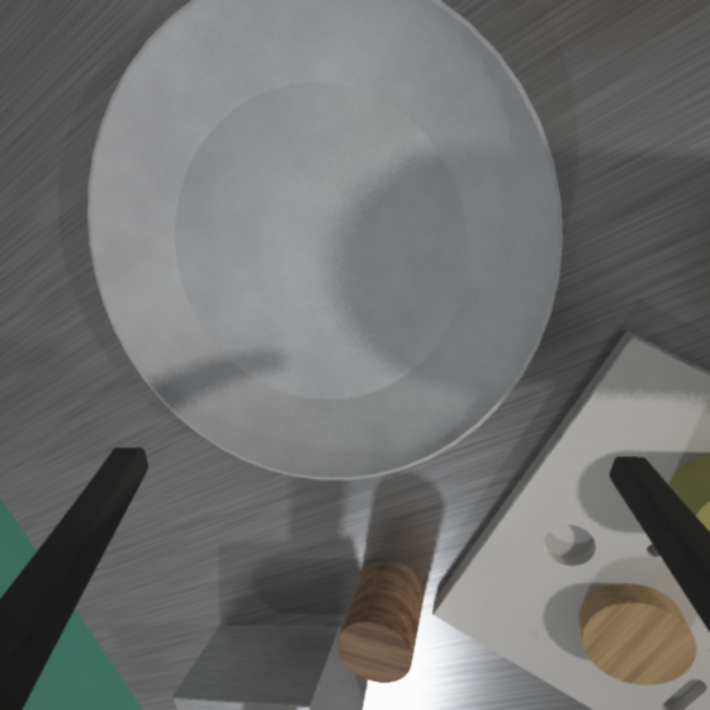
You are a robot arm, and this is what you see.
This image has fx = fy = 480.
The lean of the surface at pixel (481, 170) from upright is 67 deg.
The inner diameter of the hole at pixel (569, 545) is 0.8 in.
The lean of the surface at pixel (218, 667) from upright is 0 deg.
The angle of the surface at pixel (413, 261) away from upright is 90 deg.
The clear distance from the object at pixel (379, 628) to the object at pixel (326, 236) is 2.1 in.
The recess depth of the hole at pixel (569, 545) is 0.2 in.
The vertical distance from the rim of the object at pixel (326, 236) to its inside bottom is 0.6 in.
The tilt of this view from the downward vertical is 23 deg.
